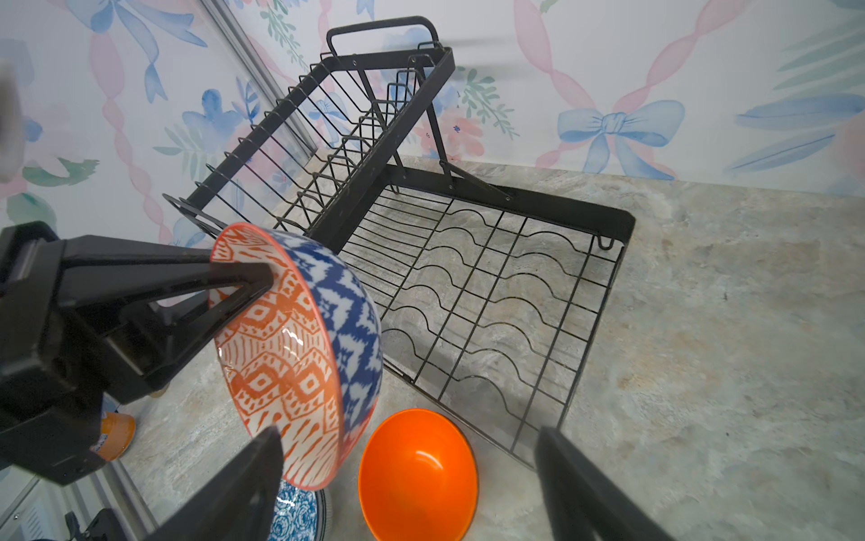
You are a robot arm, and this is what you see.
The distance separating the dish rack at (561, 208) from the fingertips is 15 in.
